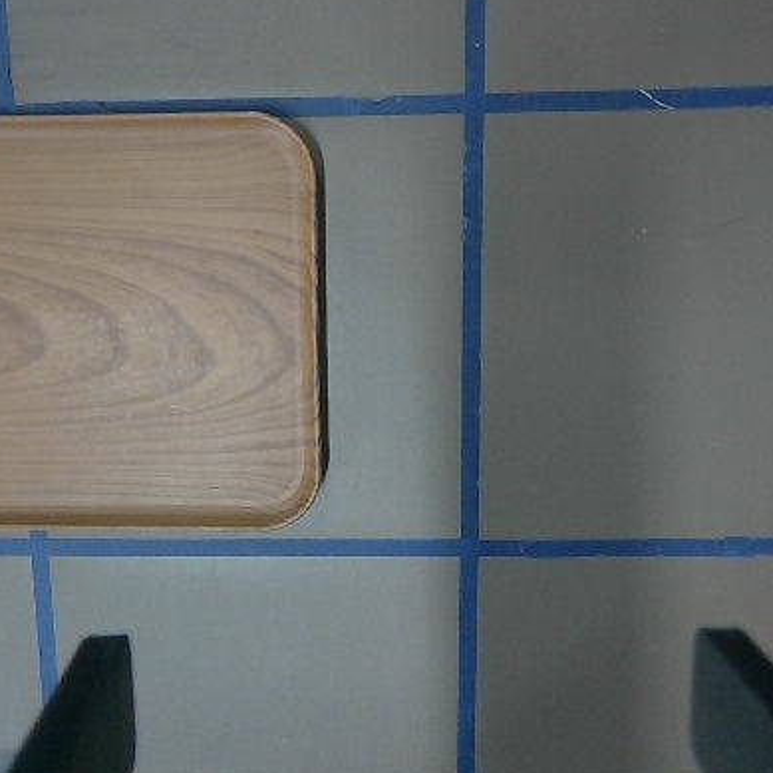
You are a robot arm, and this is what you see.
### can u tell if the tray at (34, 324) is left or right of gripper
Left.

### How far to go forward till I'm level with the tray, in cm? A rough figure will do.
34 centimeters.

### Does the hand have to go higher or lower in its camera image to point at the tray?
Up.

